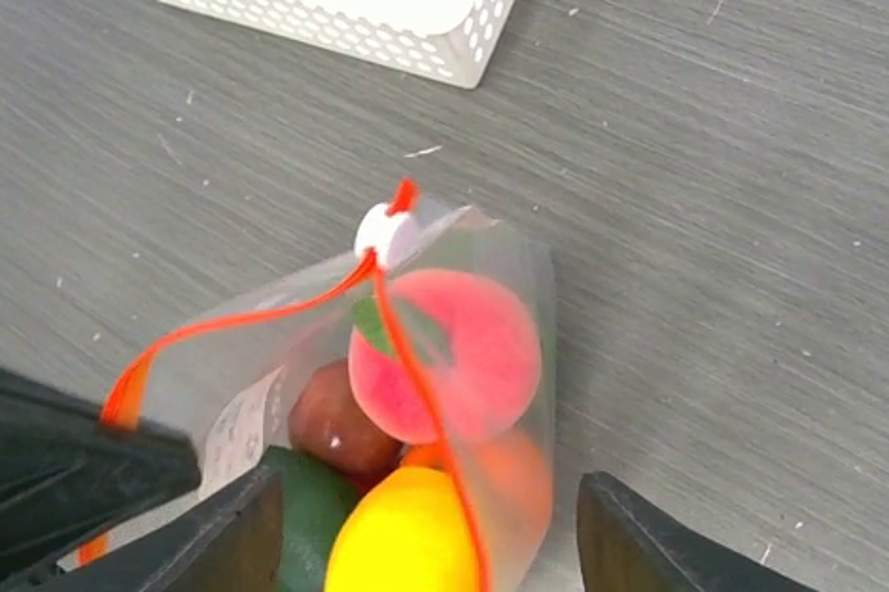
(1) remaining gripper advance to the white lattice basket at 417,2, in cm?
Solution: 33.0
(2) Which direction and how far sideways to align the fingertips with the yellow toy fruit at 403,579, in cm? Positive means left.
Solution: 1.1
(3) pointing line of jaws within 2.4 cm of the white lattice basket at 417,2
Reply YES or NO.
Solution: NO.
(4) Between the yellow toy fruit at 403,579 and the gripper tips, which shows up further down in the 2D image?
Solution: The yellow toy fruit at 403,579.
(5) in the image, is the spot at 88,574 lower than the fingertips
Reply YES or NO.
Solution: YES.
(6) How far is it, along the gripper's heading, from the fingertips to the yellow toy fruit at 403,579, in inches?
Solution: 1.7
